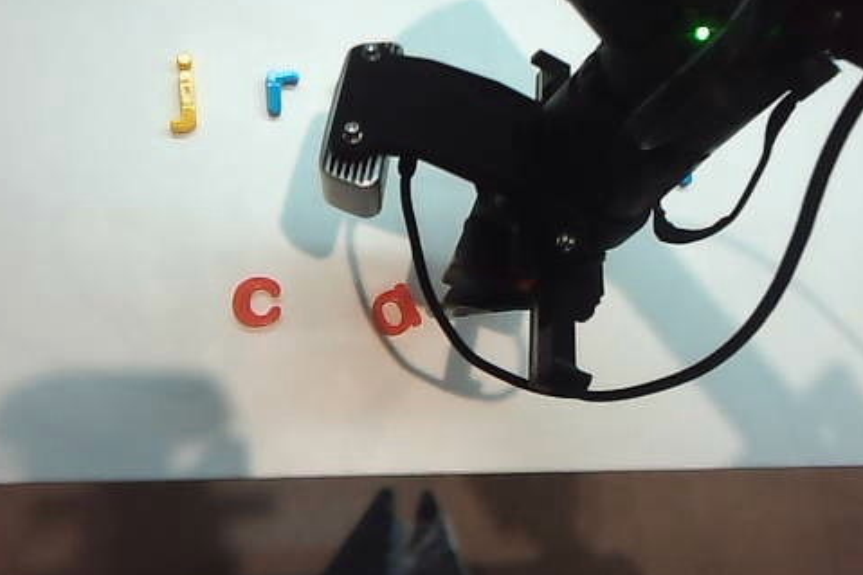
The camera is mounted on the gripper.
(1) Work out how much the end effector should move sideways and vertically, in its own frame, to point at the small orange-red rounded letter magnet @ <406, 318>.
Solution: left by 3.3 cm, then down by 17.5 cm
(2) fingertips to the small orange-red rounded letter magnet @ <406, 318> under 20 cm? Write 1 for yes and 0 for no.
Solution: 0
